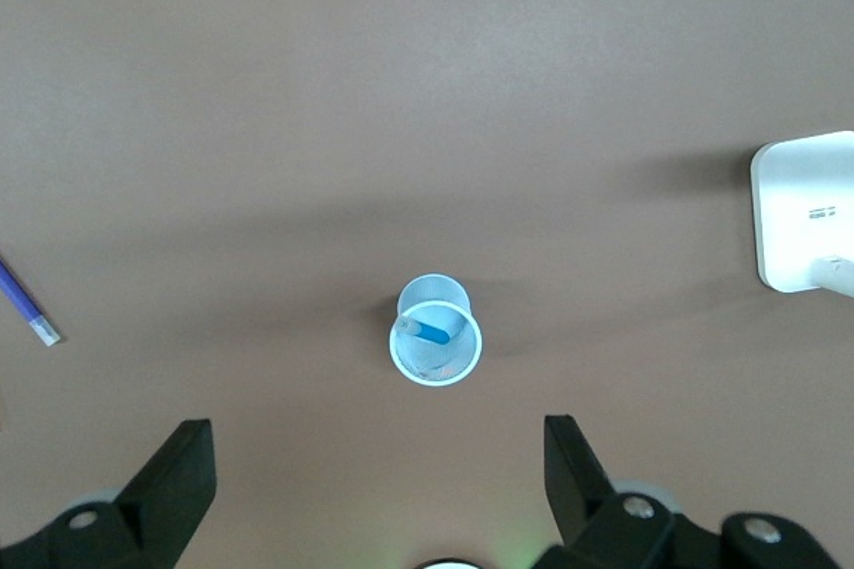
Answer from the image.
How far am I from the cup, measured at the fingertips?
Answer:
38.1 centimetres
